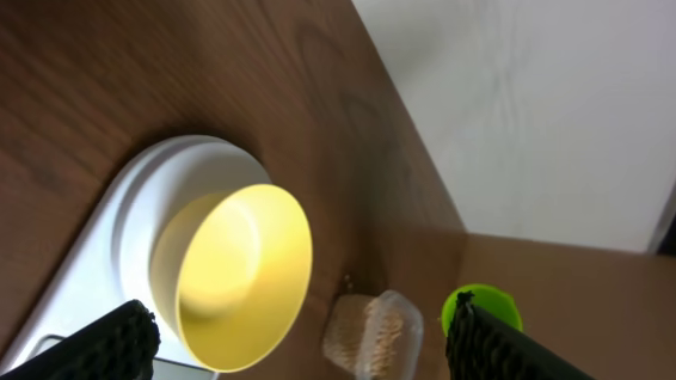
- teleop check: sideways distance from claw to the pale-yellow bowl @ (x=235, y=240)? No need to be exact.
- 0.05 m to the left.
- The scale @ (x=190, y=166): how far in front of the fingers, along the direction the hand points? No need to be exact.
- 0.17 m.
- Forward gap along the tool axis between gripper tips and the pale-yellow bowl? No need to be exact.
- 0.17 m.
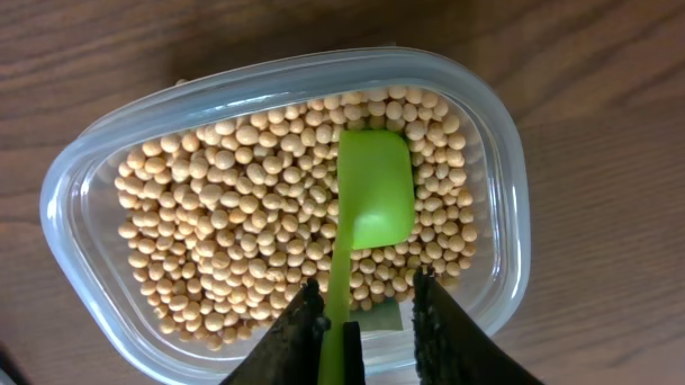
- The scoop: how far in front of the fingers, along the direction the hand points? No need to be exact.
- 0.04 m.
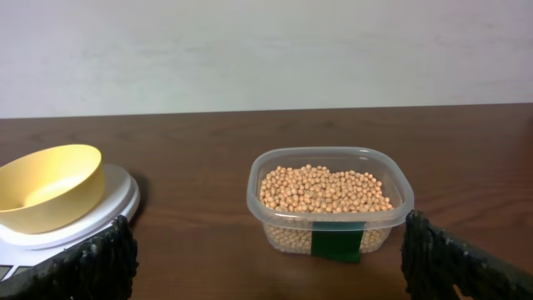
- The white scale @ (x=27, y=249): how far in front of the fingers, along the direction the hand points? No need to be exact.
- 0.13 m.
